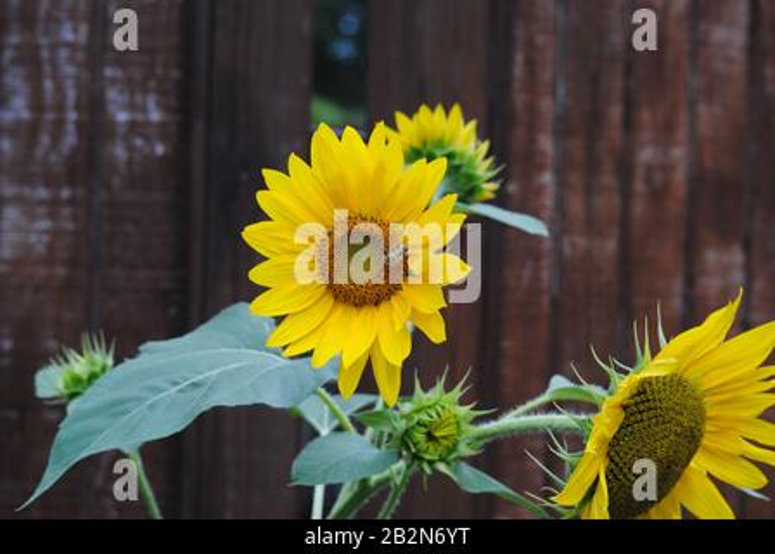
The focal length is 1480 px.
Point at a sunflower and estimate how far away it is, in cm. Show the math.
Position in the image: (388, 250)
Endpoints: (350, 395), (357, 132)
Apparent size = √((357 − 350)² + (395 − 132)²) = 263 px
Real size ≈ 10.9 cm
Distance from the camera = focal length × real size / apparent size = 1480 × 10.9 / 263 = 61.3 cm
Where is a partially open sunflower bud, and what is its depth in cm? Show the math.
Position in the image: (452, 148)
Endpoints: (397, 113), (493, 193)
Apparent size = √((493 − 397)² + (193 − 113)²) = 125 px
Real size ≈ 6.9 cm
Distance from the camera = focal length × real size / apparent size = 1480 × 6.9 / 125 = 81.7 cm
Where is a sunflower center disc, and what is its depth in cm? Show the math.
Position in the image: (654, 440)
Endpoints: (616, 518), (684, 380)
Apparent size = √((684 − 616)² + (518 − 380)²) = 154 px
Real size ≈ 6.4 cm
Distance from the camera = focal length × real size / apparent size = 1480 × 6.4 / 154 = 61.5 cm
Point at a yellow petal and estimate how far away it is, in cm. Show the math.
Position in the image: (701, 336)
Endpoints: (656, 359), (741, 298)
Apparent size = √((741 − 656)² + (359 − 298)²) = 105 px
Real size ≈ 4.3 cm
Distance from the camera = focal length × real size / apparent size = 1480 × 4.3 / 105 = 60.6 cm
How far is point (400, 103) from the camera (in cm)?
106.6
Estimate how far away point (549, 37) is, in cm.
111.0
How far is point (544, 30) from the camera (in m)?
1.11
